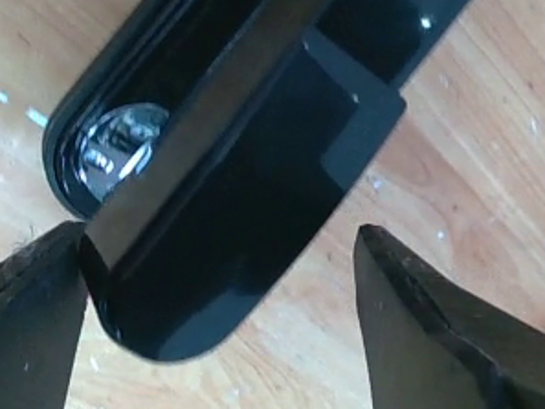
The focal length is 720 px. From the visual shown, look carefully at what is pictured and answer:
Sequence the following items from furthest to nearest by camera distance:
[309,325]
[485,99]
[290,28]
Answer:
[309,325], [485,99], [290,28]

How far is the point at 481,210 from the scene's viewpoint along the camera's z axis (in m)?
0.209

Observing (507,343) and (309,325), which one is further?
(309,325)

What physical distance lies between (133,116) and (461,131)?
0.088 meters

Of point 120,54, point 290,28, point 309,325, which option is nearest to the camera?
point 290,28

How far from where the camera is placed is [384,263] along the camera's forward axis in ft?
0.402

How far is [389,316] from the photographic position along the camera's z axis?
4.62 inches

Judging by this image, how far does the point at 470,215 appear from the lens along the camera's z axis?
20.9cm

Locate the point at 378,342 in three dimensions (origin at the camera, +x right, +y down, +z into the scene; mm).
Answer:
(18, 24, 127)

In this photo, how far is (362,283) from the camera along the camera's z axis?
14.5 centimetres

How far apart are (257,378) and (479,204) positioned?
86mm

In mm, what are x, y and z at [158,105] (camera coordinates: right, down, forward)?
(-26, -22, 159)

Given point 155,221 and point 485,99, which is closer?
point 155,221

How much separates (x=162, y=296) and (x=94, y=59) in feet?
0.211

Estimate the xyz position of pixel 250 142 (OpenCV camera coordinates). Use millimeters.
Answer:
(-4, -10, 112)

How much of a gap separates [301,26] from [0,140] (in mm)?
88

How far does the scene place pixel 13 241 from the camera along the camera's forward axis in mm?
179

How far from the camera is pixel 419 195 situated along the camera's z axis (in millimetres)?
201

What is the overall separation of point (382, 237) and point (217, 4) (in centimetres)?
6.1

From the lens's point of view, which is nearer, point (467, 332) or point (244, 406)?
point (467, 332)

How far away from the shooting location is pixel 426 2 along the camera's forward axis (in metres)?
0.114

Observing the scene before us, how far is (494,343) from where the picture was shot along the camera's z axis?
0.088 metres

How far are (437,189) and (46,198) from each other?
0.105m
